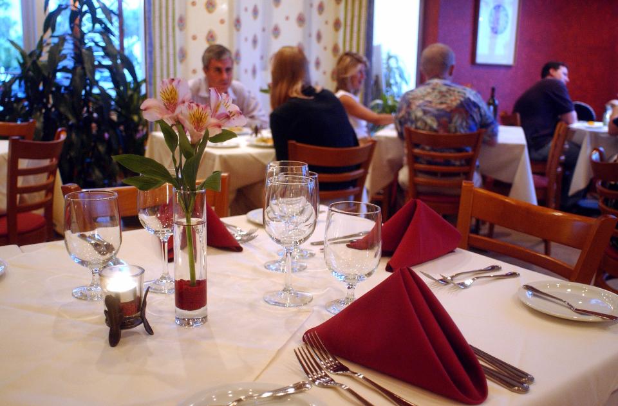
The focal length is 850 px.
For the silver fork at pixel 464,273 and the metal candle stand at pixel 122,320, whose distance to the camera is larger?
silver fork
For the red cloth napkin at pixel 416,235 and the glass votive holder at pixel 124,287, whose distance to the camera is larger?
red cloth napkin
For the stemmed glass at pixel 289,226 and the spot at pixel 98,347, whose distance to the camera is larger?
stemmed glass at pixel 289,226
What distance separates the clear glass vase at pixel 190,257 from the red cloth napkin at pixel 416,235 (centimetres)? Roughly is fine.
46
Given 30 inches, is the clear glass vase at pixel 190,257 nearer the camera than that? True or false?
false
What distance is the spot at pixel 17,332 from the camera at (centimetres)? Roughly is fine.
117
